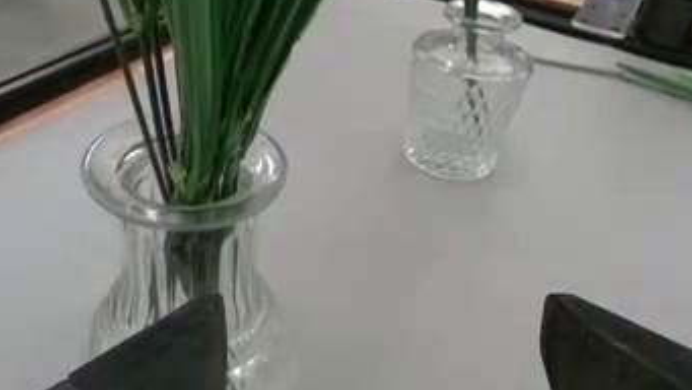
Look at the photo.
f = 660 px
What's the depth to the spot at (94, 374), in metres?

about 0.075 metres

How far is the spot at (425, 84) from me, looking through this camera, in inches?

about 15.9 inches

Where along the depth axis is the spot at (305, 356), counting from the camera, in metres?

about 0.293 metres

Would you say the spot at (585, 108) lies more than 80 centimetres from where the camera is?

no

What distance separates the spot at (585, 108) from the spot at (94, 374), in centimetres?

about 51.9 centimetres

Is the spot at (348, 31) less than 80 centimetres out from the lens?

yes

